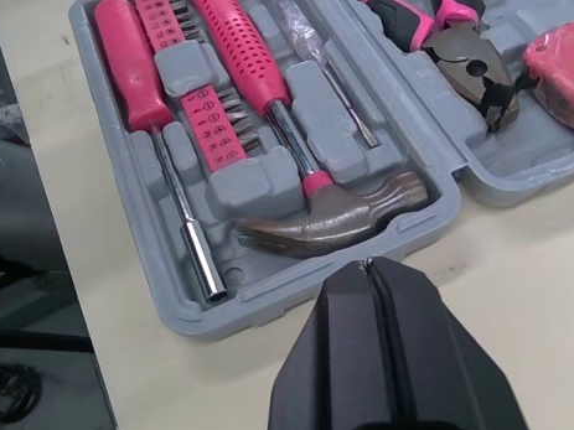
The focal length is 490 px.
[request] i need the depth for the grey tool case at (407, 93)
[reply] 21.0 centimetres
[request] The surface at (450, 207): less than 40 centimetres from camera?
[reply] yes
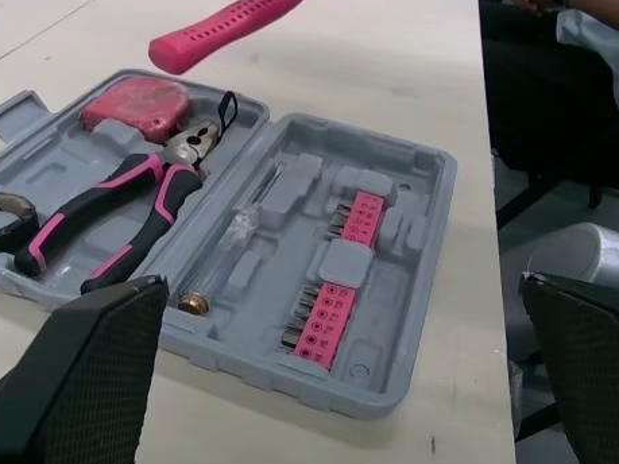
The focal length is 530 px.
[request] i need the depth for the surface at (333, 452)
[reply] 20.1 centimetres
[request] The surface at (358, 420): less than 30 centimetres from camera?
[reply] yes
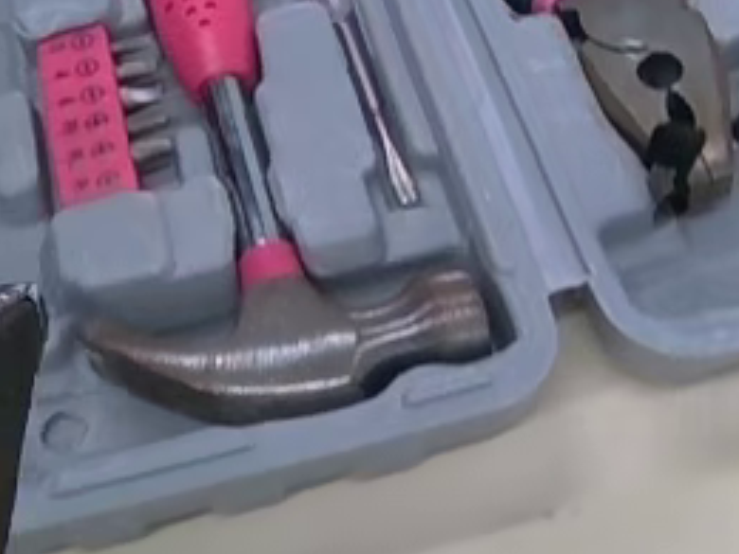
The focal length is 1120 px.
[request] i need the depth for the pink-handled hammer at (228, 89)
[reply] 23.5 centimetres
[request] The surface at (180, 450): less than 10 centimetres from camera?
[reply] no
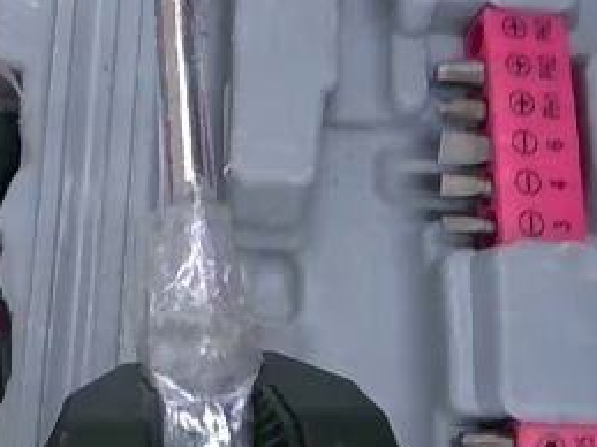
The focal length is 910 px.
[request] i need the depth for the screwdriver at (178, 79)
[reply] 11.4 centimetres
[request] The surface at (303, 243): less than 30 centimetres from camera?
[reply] yes
